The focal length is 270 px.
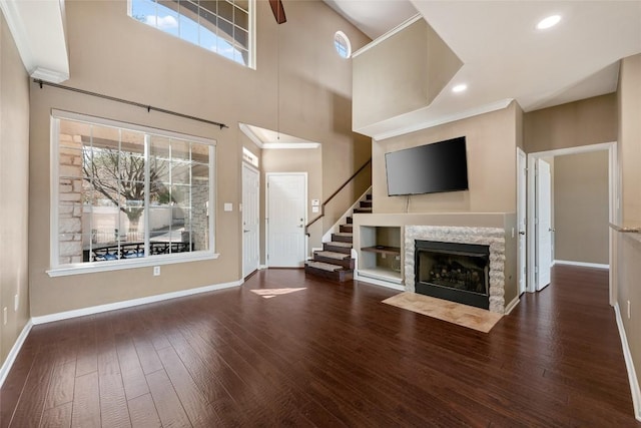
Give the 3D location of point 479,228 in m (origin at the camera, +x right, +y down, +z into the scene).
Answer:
(2.02, 0.18, 3.47)

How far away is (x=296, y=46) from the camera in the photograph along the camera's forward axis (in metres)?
5.56

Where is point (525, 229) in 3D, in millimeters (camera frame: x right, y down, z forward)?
(3054, 224, 4062)

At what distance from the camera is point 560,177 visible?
21.0 ft

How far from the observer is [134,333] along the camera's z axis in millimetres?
2744

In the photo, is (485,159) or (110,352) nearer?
(110,352)

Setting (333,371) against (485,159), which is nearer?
(333,371)

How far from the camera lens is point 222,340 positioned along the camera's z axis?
2588 millimetres

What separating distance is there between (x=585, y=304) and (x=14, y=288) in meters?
6.31

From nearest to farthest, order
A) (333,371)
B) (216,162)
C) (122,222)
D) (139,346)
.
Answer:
(333,371)
(139,346)
(122,222)
(216,162)

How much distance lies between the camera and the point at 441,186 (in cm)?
421

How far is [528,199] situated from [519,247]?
2.64 feet

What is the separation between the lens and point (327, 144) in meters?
6.06

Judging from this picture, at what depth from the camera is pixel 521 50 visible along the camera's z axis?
2.54 m

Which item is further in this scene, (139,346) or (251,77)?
(251,77)

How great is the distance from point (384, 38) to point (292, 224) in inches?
152

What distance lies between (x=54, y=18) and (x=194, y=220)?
2627mm

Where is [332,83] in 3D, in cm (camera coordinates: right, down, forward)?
(26, -297, 621)

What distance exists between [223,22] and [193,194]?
3014 millimetres

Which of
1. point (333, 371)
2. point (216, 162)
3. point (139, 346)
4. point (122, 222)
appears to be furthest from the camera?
point (216, 162)

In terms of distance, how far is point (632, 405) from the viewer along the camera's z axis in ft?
5.58

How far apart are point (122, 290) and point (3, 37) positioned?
2701mm

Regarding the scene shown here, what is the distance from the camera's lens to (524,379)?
1962 mm
